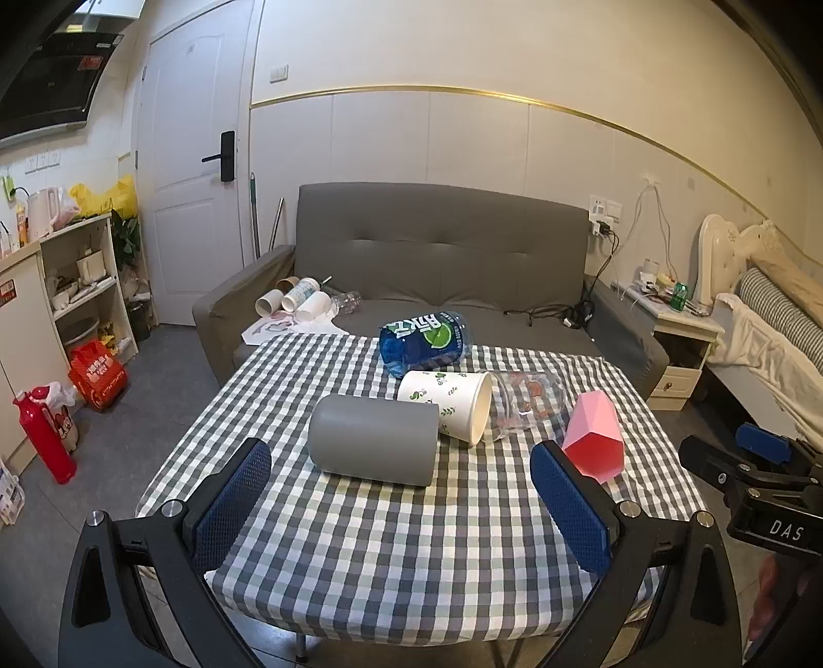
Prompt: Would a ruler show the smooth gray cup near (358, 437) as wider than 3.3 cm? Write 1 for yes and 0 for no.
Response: 1

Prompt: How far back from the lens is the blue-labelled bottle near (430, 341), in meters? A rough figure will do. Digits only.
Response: 0.39

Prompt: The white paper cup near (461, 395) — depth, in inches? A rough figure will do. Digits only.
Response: 11

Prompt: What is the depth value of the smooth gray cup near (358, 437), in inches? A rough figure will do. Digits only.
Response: 9

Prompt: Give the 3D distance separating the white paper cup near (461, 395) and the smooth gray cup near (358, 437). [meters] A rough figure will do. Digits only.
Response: 0.10

